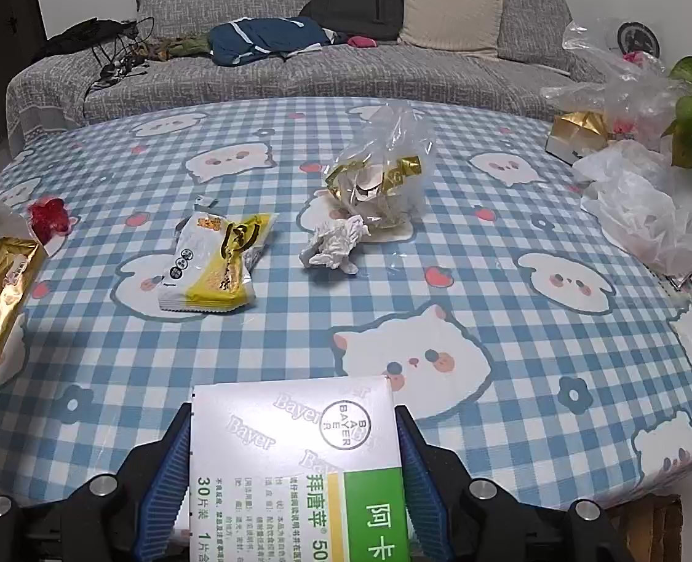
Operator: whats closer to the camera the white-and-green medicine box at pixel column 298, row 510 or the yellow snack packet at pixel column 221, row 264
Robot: The white-and-green medicine box.
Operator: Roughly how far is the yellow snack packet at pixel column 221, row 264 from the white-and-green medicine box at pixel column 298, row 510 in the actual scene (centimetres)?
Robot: 22.8 centimetres.
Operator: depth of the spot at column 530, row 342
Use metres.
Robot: 0.254 metres.
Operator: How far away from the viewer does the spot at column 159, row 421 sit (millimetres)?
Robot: 194 millimetres.
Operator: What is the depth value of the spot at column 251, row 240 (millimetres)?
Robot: 288 millimetres.
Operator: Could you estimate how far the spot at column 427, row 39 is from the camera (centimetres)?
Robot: 121.0 centimetres.
